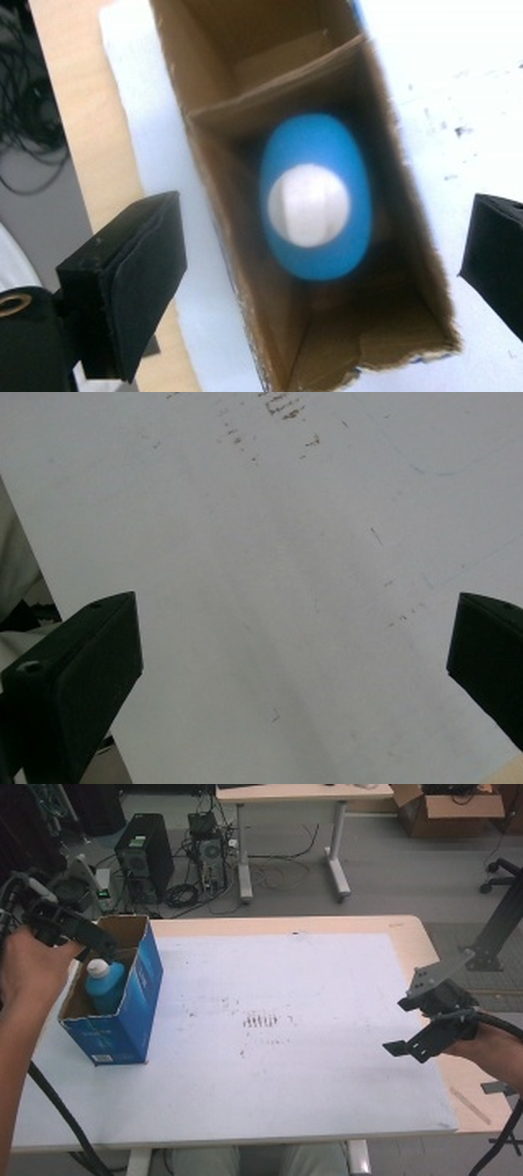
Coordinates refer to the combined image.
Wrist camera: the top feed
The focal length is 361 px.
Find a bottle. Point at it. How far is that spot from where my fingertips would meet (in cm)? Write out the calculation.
Where the fingertips would meet: pixel (321, 220), depth: about 11.2 cm
Bottle: pixel (314, 206), depth: about 13.3 cm
Forward = object depth - fingertip depth = 13.3 - 11.2 = 2.1 cm
Right of the fingertips: about -0.1 cm
Down from the fingertips: about -0.4 cm
Straight-line distance = sqrt(forward^2 + right^2 + down^2) = sqrt(2.1^2 + (-0.1)^2 + (-0.4)^2) = 2.1 cm
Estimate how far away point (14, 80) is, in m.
1.040
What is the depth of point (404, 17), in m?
0.321
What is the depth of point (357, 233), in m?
0.153
